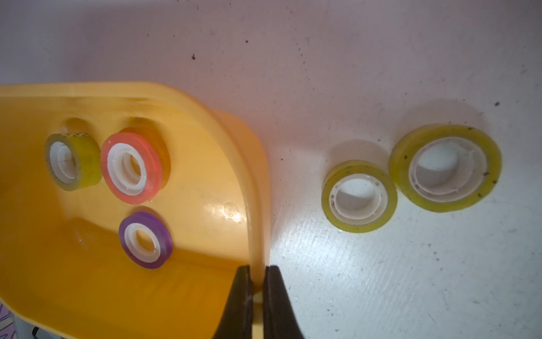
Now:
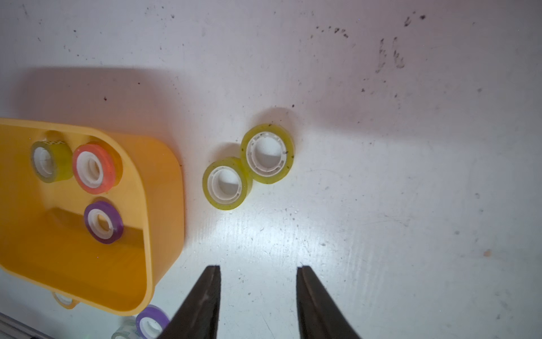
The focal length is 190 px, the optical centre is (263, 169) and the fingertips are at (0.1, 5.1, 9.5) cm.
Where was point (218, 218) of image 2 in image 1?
[319, 234]
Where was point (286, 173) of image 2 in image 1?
[472, 202]
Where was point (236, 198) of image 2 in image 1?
[369, 220]
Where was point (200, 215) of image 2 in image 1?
[294, 225]
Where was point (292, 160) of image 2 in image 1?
[491, 187]
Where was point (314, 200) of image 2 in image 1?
[484, 242]
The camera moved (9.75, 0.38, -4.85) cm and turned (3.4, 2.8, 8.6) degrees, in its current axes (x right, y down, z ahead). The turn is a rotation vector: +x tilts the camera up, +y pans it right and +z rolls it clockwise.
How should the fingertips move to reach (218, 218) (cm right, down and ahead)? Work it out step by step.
Match in image 1: (319, 234)
Lens distortion: small
Corrected for the turn = (319, 234) rotated by (-3.4, -2.8, -8.6) degrees = (320, 237)
Parallax in x = 320 - 218 = 102 px
Pixels from centre = 320 - 263 = 57 px
Depth = (focal length * move right - pixels from centre * move ahead) / parallax = (190 * 9.75 - 57 * (-4.85)) / 102 = (1852.5 - (-276.45)) / 102 = 2128.95 / 102 = 20.9 cm
Right of the camera ≈ -5.0 cm
Down from the camera ≈ 5.0 cm
Offset = (right, down, depth) - fingertips = (-5.0, 5.0, 20.9) - (0.1, 5.1, 9.5) = (-5.1, -0.1, 11.4) cm
Between the fingers? no
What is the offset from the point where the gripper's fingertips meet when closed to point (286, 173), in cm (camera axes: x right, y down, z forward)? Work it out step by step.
Match in image 1: (472, 202)
Lens distortion: small
Corrected for the turn = (472, 202) rotated by (-3.4, -2.8, -8.6) degrees = (457, 182)
Parallax in x = 457 - 286 = 171 px
Pixels from centre = 457 - 263 = 194 px
Depth = (focal length * move right - pixels from centre * move ahead) / parallax = (190 * 9.75 - 194 * (-4.85)) / 171 = (1852.5 - (-940.9)) / 171 = 2793.4 / 171 = 16.3 cm
Right of the camera = (x - centre x) * depth / focal length = (286 - 263) * 16.3 / 190 = 2.0 cm
Down from the camera = (y - centre y) * depth / focal length = (173 - 169) * 16.3 / 190 = 0.3 cm
Offset = (right, down, depth) - fingertips = (2.0, 0.3, 16.3) - (0.1, 5.1, 9.5) = (1.9, -4.8, 6.8) cm
Between the fingers? no
